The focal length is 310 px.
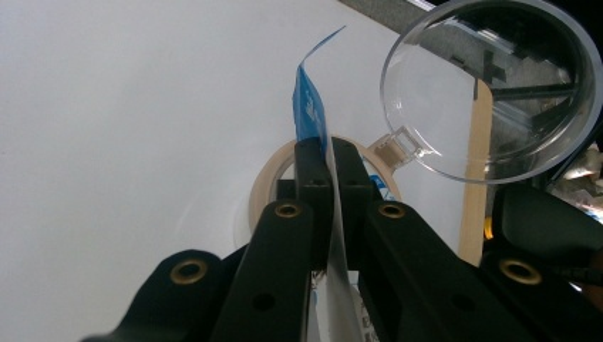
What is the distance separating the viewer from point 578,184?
3.980ft

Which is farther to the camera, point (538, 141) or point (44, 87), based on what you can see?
point (44, 87)

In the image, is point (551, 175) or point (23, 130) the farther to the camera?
point (551, 175)

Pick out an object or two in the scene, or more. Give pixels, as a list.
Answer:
- clear round lid (489, 86)

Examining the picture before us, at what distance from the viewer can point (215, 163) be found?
0.773 ft

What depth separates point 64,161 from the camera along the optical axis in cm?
20.5

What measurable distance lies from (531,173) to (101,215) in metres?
0.240

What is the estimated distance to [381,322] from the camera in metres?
0.069

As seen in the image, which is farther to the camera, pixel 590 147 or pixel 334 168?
pixel 590 147

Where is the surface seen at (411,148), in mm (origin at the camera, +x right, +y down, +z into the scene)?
(56, -11, 158)

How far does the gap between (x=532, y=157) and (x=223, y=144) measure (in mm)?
195

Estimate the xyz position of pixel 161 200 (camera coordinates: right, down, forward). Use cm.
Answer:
(-9.8, 2.0, 21.6)

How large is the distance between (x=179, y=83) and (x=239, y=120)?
0.055m

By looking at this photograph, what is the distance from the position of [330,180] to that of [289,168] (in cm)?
6.6

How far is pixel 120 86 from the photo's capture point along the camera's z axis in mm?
232

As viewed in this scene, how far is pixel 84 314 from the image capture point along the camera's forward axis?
0.183 meters

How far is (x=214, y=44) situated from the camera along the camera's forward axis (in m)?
0.267

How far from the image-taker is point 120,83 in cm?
23.2
